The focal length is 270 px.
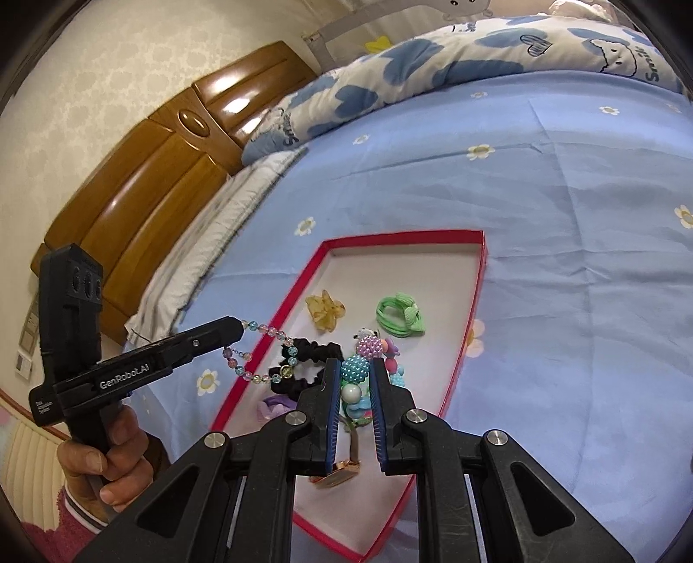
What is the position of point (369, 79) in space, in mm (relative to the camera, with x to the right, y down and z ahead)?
(53, -659, 606)

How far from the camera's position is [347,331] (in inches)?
10.60

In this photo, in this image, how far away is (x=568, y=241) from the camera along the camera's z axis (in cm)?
18.7

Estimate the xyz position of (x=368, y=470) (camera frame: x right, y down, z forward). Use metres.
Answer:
(0.012, 0.131, 0.172)

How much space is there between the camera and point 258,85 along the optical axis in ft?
3.242

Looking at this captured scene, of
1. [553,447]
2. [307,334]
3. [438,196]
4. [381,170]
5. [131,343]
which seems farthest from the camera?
[131,343]

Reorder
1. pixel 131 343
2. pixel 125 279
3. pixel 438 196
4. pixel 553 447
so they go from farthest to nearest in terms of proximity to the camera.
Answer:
pixel 125 279 → pixel 131 343 → pixel 438 196 → pixel 553 447

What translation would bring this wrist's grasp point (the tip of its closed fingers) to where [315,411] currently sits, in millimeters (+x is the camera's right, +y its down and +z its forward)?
(-13, 1, -47)

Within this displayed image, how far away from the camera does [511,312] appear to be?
7.53 inches

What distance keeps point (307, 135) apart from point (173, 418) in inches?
34.82

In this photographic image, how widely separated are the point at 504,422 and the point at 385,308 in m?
0.151

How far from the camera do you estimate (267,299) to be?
38.2 cm

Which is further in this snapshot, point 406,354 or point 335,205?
point 335,205

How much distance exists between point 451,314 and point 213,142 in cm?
116.7

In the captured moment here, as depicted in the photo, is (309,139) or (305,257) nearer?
(305,257)

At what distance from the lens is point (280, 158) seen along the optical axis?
728mm

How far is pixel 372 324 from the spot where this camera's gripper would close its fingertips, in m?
0.131

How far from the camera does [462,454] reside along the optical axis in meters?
0.062

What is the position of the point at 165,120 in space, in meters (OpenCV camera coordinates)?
(-0.771, -0.732, 0.712)

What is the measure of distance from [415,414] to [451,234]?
0.212 meters

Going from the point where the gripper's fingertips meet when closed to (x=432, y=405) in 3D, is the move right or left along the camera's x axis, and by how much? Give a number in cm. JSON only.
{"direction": "right", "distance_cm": 5.9}

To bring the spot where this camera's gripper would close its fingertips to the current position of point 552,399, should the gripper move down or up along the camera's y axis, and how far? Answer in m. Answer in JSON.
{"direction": "down", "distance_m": 0.033}

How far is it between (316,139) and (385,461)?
935 mm

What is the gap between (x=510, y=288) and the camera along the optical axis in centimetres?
20.3

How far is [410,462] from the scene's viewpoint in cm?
6.2

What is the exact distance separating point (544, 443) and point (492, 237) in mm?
199
